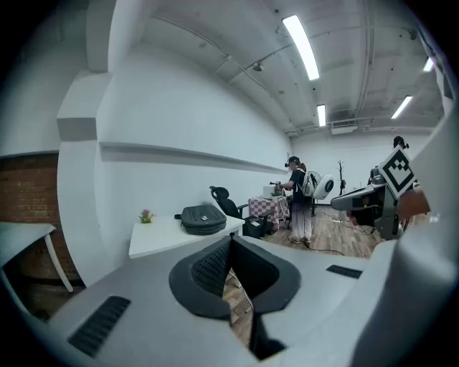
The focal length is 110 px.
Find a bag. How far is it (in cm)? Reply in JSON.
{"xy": [211, 223], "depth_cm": 67.3}
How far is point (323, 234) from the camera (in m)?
1.706
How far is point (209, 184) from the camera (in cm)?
160.2
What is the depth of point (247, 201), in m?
2.278
